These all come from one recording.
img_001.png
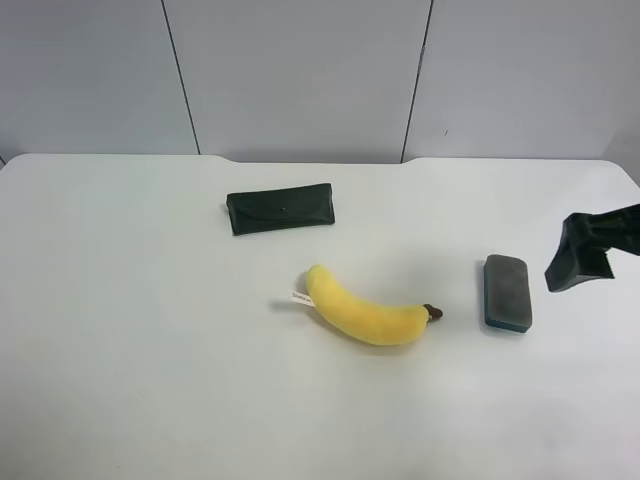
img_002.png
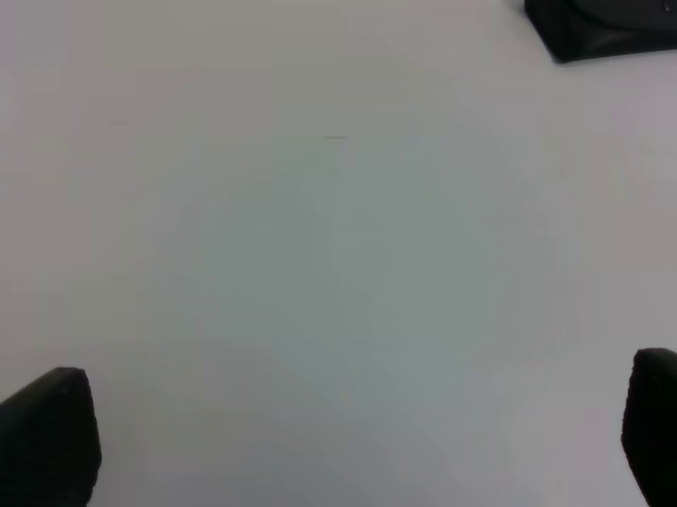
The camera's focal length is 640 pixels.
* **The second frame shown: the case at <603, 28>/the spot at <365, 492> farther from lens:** the case at <603, 28>
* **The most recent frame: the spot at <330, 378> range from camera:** 0.355 m
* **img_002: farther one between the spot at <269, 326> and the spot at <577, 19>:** the spot at <577, 19>
